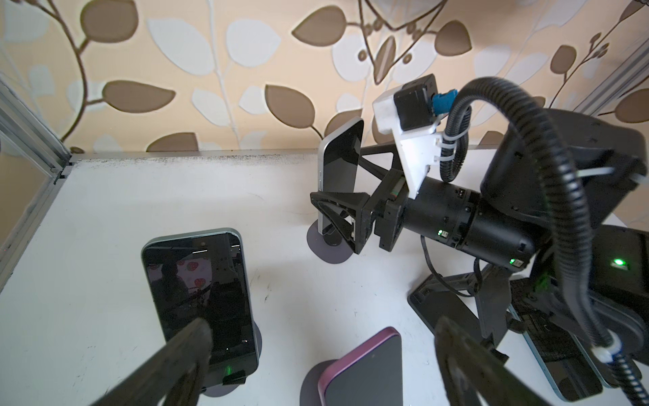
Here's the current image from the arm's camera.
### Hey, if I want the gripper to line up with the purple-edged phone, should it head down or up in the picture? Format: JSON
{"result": "down"}

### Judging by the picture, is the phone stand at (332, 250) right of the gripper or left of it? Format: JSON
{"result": "right"}

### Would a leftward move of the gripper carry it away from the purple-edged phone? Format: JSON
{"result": true}

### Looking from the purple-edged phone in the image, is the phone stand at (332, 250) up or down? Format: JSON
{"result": "up"}

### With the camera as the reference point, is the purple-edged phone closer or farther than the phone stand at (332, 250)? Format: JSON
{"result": "closer"}

